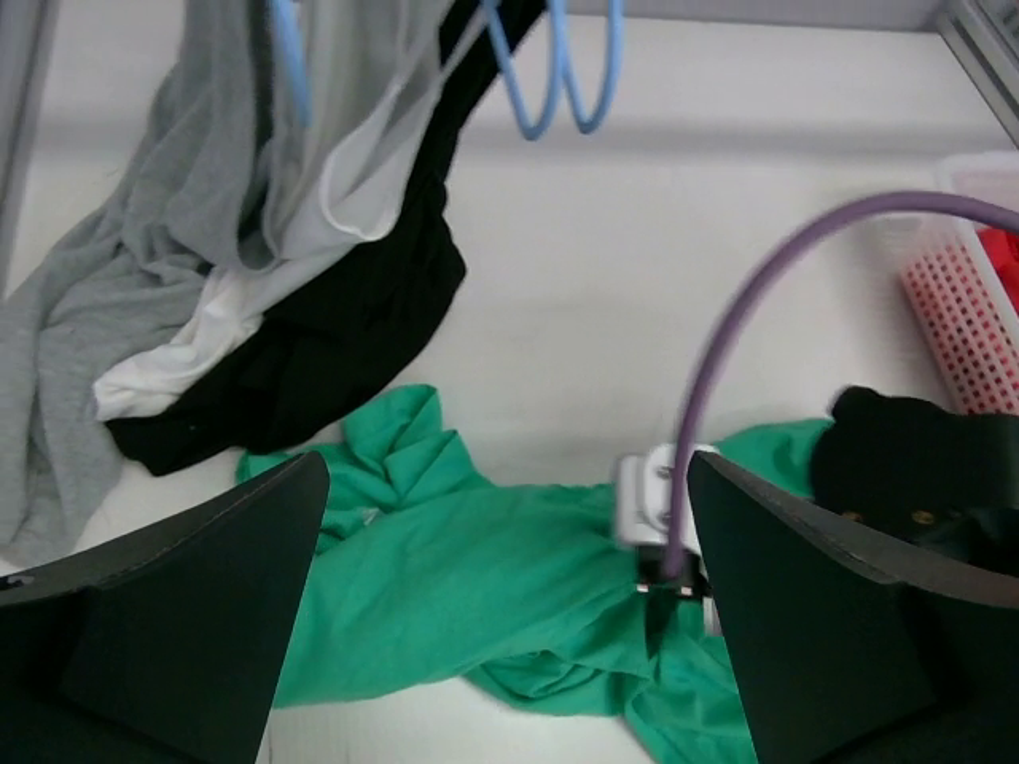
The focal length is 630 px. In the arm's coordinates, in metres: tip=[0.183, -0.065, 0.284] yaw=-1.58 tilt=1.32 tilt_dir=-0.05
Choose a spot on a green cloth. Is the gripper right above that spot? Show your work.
Green cloth: pixel (448, 573)
Spot straight below the gripper: (452, 586)
Offset right in the image ≈ -0.003 m
Offset up in the image ≈ 0.007 m
Image right, in the arm's axes = (cos(yaw), sin(yaw)) = (cos(-1.58), sin(-1.58)) = (-0.009, -1.000)
Image up, in the arm's axes = (-sin(yaw), cos(yaw)) = (1.000, -0.009)
Move = offset right × image right + offset up × image up = -0.003 × (-0.009, -1.000) + 0.007 × (1.000, -0.009) = (0.007, 0.003) m
Goal = tip + move = (0.183, -0.065) + (0.007, 0.003) = (0.190, -0.062) m
Distance to move = √(0.007² + 0.003²) = 0.008 m
Lined up (within 0.02 m)? 0.008 < 0.02, so yes
